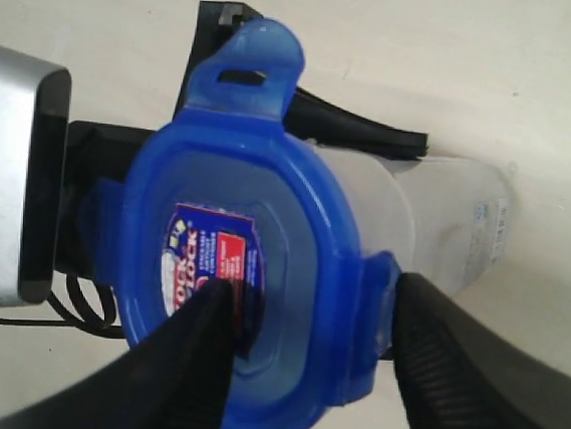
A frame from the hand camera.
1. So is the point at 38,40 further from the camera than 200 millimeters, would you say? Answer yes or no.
yes
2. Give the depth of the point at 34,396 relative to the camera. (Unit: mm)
448 millimeters
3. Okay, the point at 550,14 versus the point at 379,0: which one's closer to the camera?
the point at 550,14
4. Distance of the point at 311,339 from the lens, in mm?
106 millimeters
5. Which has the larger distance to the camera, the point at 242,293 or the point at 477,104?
the point at 477,104
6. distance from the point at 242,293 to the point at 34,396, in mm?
417 millimeters
